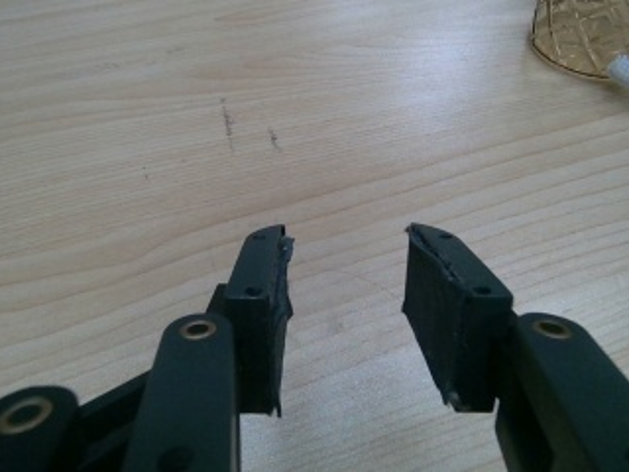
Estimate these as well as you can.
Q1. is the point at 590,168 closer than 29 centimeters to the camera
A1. yes

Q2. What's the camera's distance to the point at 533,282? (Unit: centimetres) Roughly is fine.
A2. 17 centimeters

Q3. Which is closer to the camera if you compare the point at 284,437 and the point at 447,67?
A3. the point at 284,437

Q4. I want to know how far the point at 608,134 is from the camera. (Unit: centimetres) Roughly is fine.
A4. 21 centimeters

